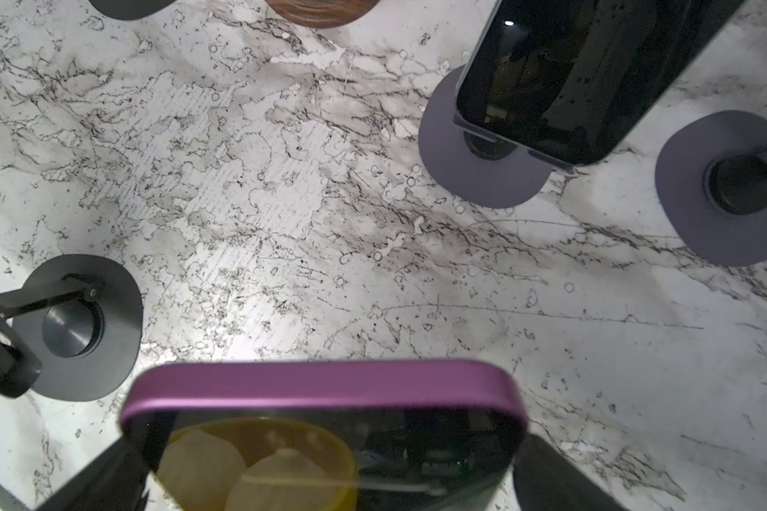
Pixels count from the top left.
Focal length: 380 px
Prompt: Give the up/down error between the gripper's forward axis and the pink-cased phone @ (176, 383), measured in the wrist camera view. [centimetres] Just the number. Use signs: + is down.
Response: -4.0

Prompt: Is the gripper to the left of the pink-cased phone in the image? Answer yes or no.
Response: no

